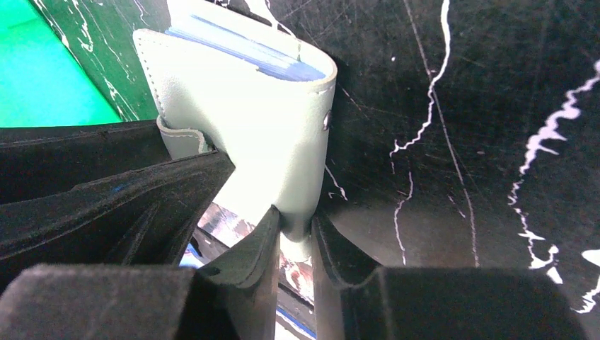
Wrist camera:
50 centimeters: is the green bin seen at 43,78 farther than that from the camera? no
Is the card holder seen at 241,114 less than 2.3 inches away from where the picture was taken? no
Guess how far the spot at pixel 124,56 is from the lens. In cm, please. Roughly 18 centimeters.
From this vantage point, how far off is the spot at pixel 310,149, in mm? Looks like 104 millimeters.
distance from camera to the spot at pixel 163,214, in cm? Looks like 11 centimeters.
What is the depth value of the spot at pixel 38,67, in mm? Its depth is about 232 millimeters.
